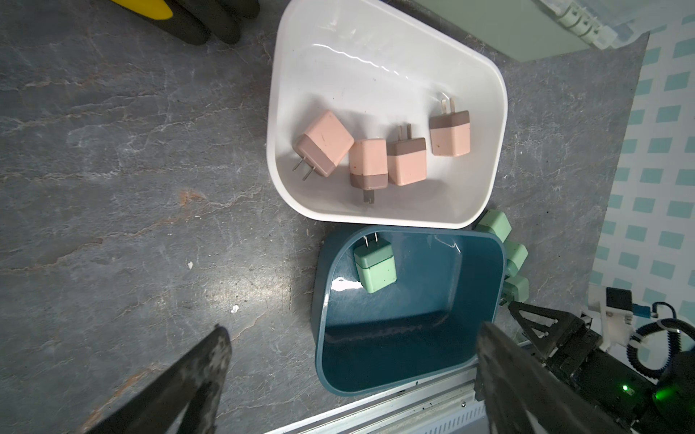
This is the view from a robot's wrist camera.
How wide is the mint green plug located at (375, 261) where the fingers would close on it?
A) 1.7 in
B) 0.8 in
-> A
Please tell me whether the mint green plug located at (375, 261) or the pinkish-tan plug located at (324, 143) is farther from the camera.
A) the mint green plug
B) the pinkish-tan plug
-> A
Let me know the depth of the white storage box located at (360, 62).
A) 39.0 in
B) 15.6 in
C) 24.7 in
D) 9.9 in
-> D
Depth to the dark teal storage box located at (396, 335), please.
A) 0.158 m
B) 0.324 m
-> B
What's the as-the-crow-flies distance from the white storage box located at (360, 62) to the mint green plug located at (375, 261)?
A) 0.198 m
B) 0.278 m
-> A
